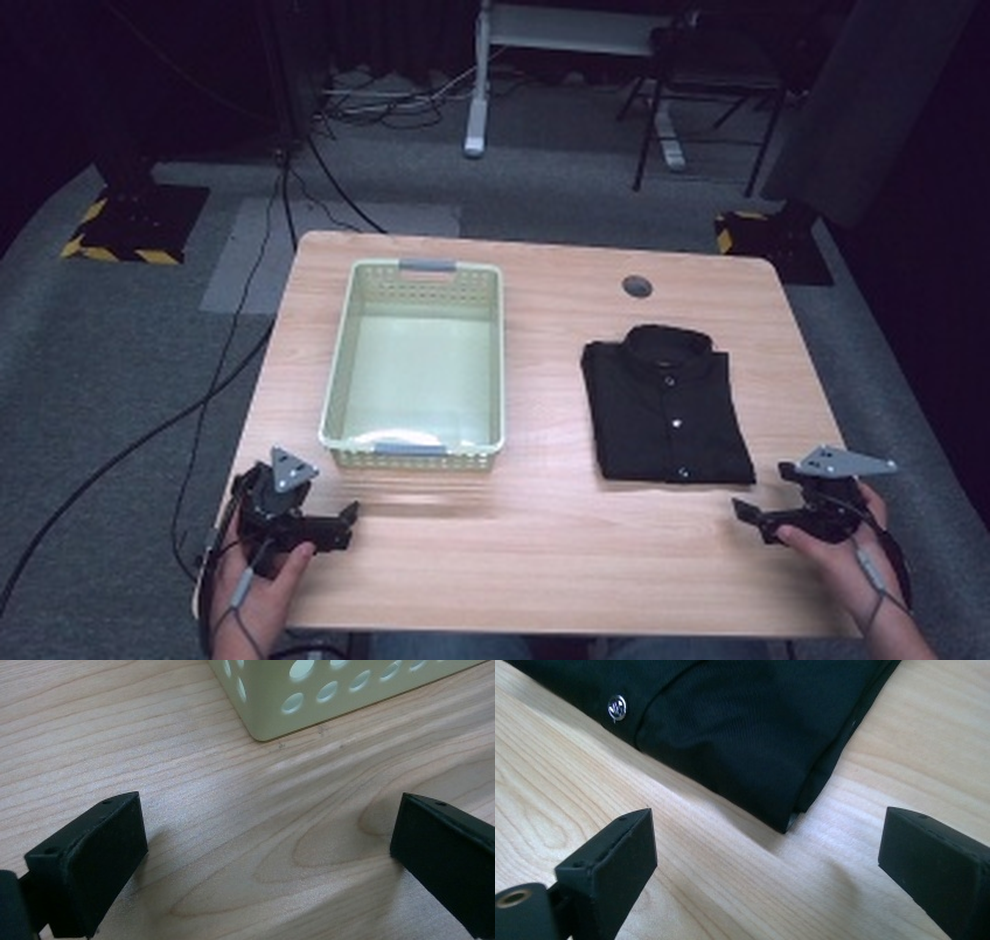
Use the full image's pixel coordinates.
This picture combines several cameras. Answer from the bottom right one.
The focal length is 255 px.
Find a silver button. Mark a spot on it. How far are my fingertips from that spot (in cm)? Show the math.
Where the fingertips would meet: at (762, 815), depth ≈ 11.2 cm
Silver button: at (617, 706), depth ≈ 12.2 cm
Ahead = object depth - fingertip depth = 12.2 - 11.2 = 1.0 cm
Right of the fingertips ≈ -6.9 cm
Down from the fingertips ≈ -5.2 cm
Total distance = √(ahead² + right² + down²) = √(1.0² + (-6.9)² + (-5.2)²) = 8.7 cm
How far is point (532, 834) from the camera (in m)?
0.119
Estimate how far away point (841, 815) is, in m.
0.124
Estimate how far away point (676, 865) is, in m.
0.113
